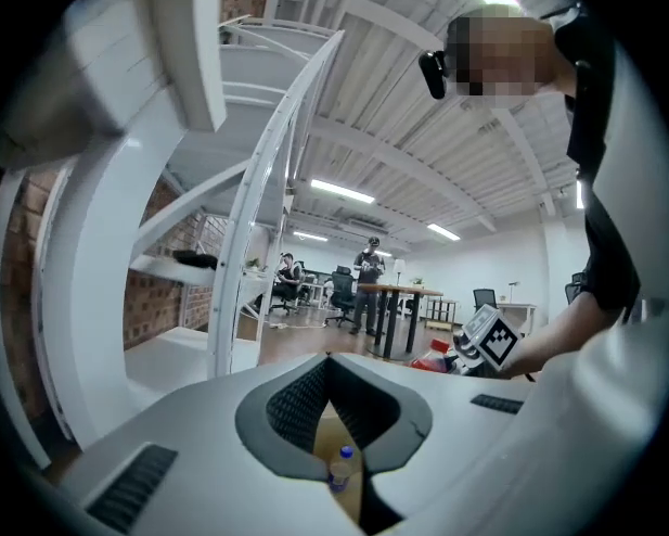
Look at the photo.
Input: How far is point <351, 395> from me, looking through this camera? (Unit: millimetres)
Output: 76 mm.
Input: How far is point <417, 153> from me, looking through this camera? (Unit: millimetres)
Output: 2252 mm.
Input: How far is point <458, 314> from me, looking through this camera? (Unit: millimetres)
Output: 3991 mm.
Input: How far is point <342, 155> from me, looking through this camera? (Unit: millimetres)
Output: 2613 mm.
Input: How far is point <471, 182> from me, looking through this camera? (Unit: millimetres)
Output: 2494 mm.
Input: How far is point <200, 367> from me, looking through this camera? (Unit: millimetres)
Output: 522 mm.
